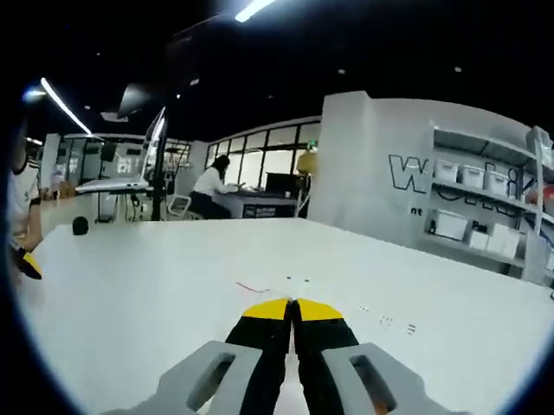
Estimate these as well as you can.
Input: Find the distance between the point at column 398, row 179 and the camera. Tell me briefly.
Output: I'd say 218 centimetres.
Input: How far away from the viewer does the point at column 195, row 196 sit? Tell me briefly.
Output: Estimated at 197 centimetres.
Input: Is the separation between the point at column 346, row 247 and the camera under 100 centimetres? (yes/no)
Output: yes
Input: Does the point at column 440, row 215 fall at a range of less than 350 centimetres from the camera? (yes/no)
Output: yes
